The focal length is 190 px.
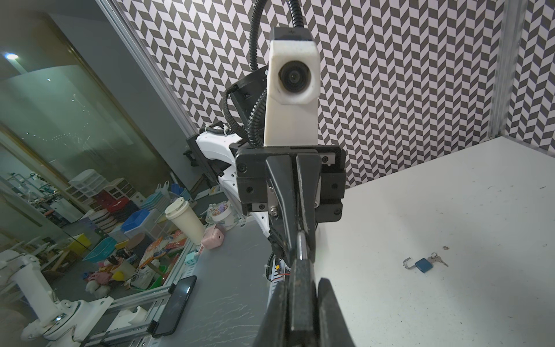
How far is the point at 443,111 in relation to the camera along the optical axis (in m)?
0.672

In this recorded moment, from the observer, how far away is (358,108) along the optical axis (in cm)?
66.4

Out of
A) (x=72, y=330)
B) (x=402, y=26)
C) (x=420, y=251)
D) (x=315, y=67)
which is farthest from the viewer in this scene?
(x=72, y=330)

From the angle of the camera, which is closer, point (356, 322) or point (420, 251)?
point (356, 322)

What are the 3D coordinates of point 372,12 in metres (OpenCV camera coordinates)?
(0.205, -0.445, 0.531)

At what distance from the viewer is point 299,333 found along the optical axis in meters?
0.066

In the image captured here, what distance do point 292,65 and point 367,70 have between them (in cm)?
58.7

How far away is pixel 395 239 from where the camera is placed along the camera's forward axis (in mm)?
515

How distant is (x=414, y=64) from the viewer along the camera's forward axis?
59.8cm

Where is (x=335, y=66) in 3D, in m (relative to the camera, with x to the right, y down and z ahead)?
(0.117, -0.342, 0.597)

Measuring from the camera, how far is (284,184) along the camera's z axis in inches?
5.34

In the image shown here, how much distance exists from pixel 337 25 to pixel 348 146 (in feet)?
1.169

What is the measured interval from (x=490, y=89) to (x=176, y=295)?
1214 mm

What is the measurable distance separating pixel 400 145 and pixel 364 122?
0.563 ft

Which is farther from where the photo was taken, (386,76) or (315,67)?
(386,76)

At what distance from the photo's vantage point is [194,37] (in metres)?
0.556

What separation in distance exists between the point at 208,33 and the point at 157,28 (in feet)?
0.465

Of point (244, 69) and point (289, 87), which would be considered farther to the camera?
point (244, 69)

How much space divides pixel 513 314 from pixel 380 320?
219mm

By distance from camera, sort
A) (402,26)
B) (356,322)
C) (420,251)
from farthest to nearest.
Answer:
(402,26), (420,251), (356,322)

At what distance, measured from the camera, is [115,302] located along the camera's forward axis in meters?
0.698

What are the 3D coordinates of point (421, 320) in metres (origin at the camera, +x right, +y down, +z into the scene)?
(0.234, 0.245, 0.365)

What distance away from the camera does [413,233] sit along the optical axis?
510mm
